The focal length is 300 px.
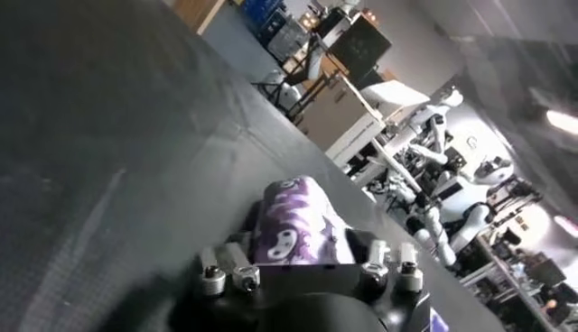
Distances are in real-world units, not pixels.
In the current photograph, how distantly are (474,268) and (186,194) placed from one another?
4344 mm

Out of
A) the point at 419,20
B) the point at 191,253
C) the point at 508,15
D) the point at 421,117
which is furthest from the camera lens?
the point at 419,20

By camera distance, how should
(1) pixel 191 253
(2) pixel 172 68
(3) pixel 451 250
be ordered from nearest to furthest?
(1) pixel 191 253 < (2) pixel 172 68 < (3) pixel 451 250

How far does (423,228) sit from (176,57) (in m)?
2.035

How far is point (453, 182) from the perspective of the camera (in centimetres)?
201.0

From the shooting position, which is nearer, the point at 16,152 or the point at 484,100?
the point at 16,152

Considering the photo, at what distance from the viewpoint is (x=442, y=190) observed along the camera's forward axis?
6.637ft

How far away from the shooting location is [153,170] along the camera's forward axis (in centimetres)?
21.0

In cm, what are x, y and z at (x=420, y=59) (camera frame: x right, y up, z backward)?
(298.5, 243.5, -671.9)

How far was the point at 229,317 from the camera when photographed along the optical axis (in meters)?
0.143

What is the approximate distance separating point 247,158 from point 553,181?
7.846 metres

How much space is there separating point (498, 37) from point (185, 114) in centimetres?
705.6

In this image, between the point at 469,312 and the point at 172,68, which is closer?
the point at 172,68

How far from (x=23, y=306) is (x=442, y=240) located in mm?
1950

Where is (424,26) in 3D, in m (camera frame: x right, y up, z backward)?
(2.968, 3.071, -6.444)

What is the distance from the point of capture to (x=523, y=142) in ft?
20.907

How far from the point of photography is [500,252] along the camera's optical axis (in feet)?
12.446

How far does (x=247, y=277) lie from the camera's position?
156 mm

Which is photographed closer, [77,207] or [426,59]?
[77,207]

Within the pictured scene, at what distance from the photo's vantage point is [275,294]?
0.493ft

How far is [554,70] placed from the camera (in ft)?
17.113

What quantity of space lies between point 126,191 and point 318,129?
1412 millimetres

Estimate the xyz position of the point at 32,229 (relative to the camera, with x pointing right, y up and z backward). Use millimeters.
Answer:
(-114, -28, -130)
